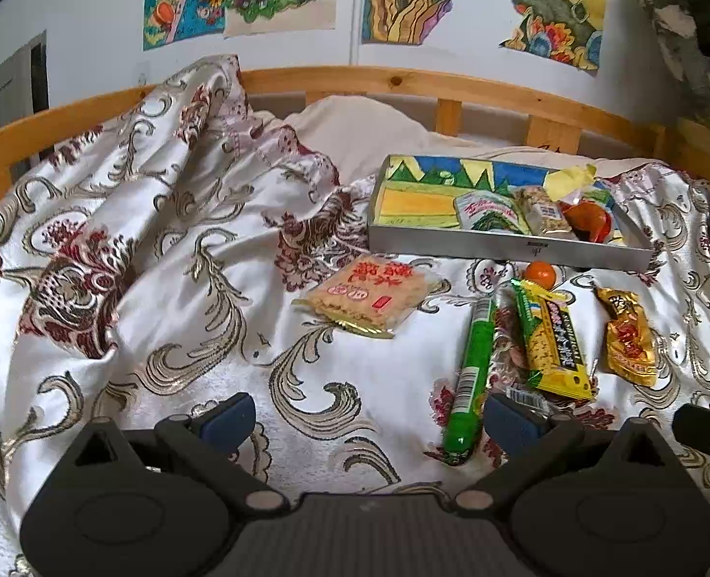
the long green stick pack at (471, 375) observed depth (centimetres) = 21.8
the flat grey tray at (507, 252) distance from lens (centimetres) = 36.2
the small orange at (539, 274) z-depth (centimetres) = 32.3
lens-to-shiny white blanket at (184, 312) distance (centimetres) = 24.4
